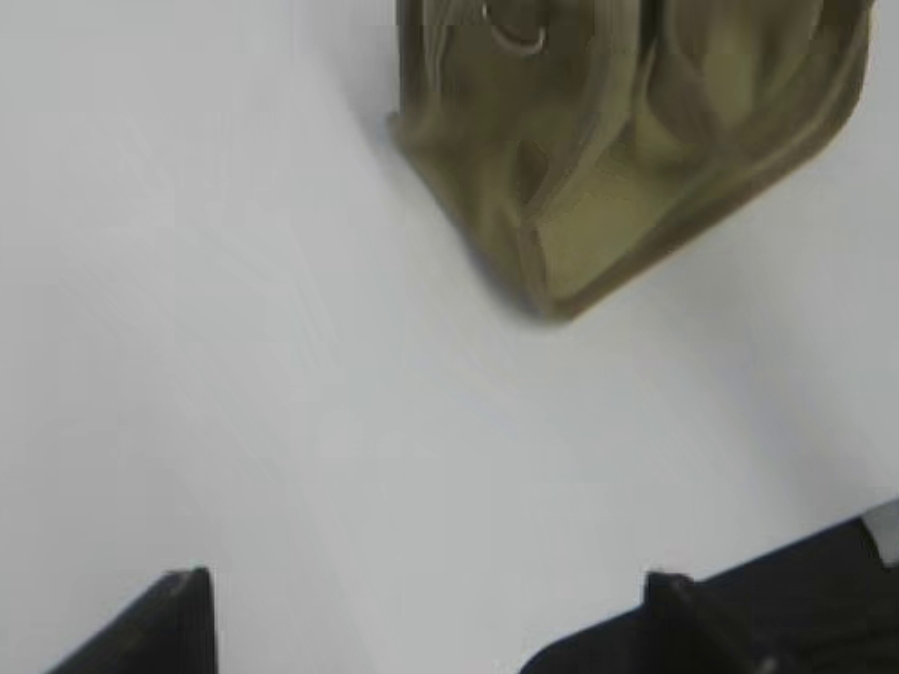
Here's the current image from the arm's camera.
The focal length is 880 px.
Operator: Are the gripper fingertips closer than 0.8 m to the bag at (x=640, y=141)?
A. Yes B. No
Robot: A
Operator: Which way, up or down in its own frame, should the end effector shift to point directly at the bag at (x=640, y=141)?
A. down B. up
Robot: B
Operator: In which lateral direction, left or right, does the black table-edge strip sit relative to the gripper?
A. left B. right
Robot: B
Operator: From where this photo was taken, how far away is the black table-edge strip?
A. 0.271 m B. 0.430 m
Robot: B
